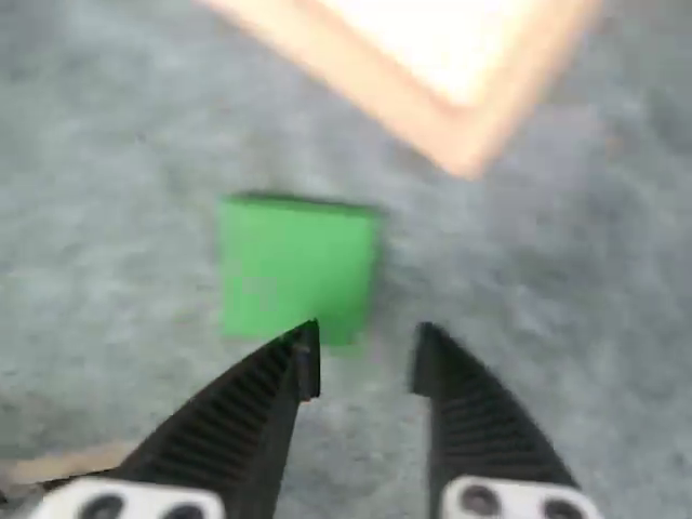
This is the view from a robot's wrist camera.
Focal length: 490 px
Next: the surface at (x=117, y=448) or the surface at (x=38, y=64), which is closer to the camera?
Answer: surface at (x=38, y=64)
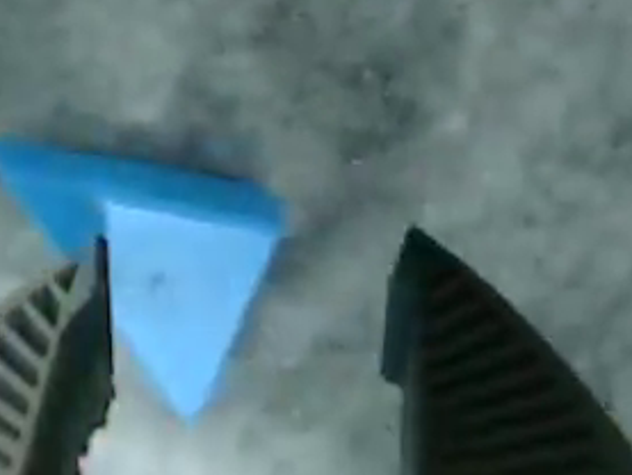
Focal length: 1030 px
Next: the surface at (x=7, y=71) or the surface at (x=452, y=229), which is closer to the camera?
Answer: surface at (x=7, y=71)
